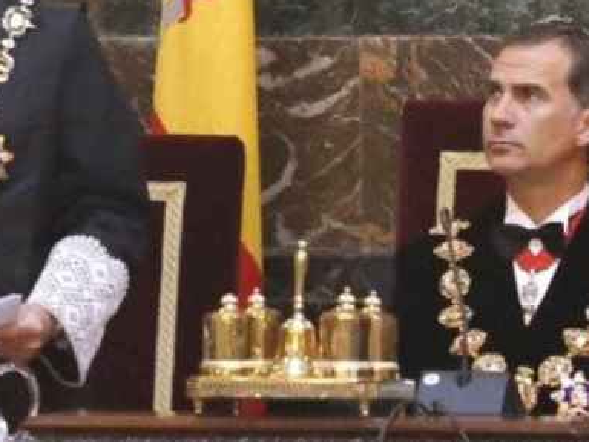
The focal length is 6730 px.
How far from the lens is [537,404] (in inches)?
511

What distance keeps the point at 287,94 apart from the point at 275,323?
4.64 meters

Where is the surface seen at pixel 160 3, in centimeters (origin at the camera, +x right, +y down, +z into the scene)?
(-30, -49, 1529)

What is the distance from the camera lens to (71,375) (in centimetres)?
1149

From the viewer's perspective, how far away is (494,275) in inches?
524

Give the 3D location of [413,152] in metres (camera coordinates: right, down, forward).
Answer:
(0.24, -0.14, 13.72)

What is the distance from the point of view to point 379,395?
10182 millimetres

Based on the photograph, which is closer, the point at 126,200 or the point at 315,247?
the point at 126,200

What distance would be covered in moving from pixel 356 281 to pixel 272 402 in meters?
2.72

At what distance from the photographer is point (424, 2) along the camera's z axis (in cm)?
1519

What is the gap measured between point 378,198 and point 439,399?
5.00 m

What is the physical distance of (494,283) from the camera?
13278 millimetres

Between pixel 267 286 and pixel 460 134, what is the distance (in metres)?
1.34

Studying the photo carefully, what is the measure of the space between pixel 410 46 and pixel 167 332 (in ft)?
6.52

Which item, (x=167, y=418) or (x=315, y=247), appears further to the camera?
(x=315, y=247)

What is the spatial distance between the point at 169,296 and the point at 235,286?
0.31 metres

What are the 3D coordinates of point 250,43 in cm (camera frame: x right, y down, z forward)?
(-10, -39, 1469)

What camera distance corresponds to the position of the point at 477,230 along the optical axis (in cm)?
1345

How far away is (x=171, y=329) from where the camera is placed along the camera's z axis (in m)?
13.3

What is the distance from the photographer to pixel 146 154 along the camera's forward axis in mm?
13532

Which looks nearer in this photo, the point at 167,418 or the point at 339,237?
the point at 167,418
